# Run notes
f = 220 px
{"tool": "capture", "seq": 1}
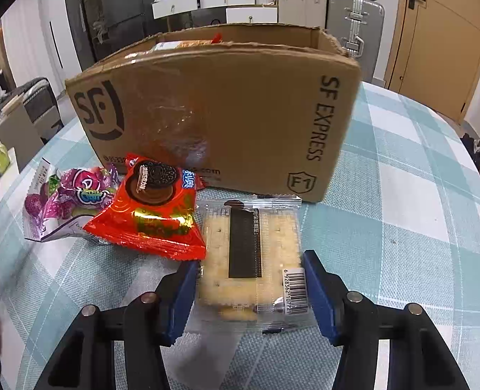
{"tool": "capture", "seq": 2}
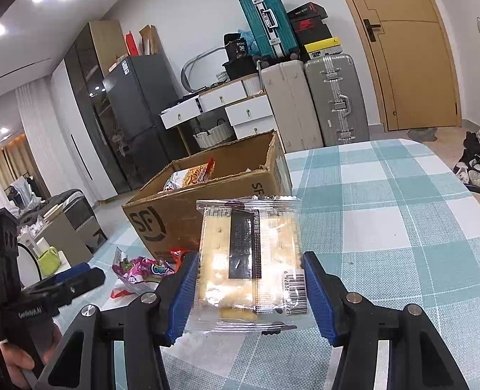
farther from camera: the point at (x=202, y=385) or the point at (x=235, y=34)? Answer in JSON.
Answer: {"result": "point at (x=235, y=34)"}
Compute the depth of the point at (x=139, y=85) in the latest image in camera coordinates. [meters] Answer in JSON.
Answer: {"result_m": 1.744}
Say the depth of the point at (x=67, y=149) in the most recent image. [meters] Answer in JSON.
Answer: {"result_m": 2.754}
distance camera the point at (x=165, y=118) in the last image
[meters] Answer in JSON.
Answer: {"result_m": 1.801}
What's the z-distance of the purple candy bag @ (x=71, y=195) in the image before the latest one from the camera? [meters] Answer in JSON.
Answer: {"result_m": 0.109}
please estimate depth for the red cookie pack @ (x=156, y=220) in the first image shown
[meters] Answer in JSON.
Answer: {"result_m": 0.109}
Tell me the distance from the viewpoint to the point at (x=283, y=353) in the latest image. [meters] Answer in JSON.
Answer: {"result_m": 0.132}
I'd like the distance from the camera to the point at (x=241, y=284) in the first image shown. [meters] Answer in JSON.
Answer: {"result_m": 0.103}
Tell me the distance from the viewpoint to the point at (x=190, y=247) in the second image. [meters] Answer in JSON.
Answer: {"result_m": 0.255}
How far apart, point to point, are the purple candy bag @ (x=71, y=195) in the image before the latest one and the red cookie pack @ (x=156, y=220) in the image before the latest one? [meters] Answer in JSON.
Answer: {"result_m": 0.066}
